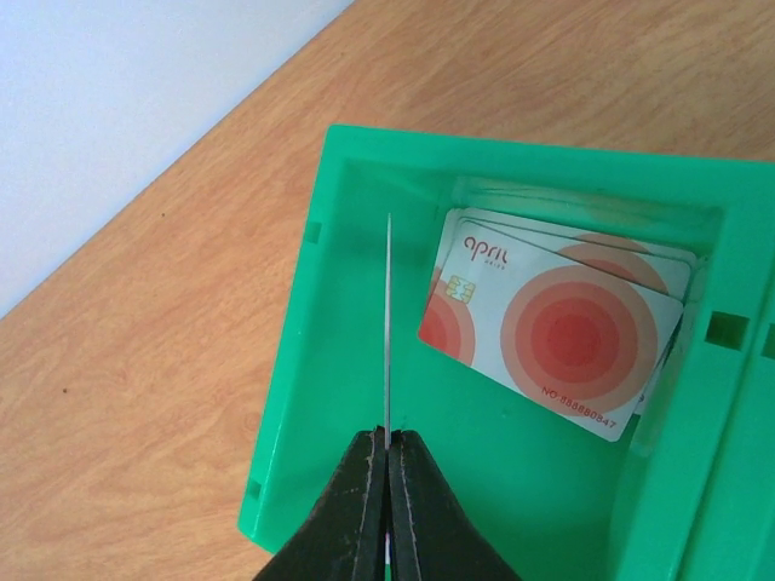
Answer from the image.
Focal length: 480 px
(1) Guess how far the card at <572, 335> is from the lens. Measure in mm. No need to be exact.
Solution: 173 mm
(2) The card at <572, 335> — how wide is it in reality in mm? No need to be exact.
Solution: 53 mm
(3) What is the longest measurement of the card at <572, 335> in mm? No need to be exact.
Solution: 84 mm
